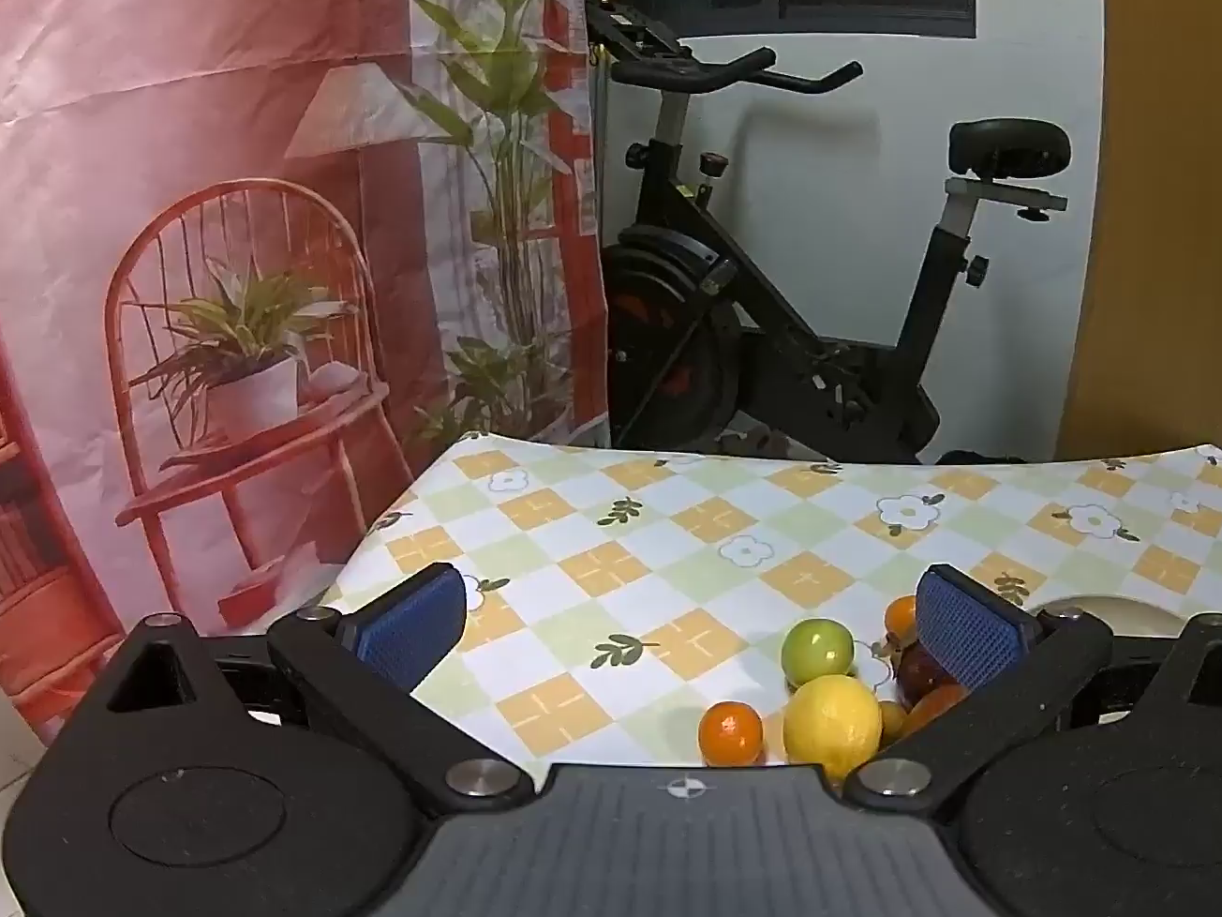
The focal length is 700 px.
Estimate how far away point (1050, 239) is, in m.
1.24
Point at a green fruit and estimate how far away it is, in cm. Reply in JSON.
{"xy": [819, 645], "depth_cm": 40.9}
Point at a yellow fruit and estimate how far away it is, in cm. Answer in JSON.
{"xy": [834, 721], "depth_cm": 34.2}
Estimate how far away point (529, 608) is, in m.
0.50
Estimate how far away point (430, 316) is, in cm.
104.3
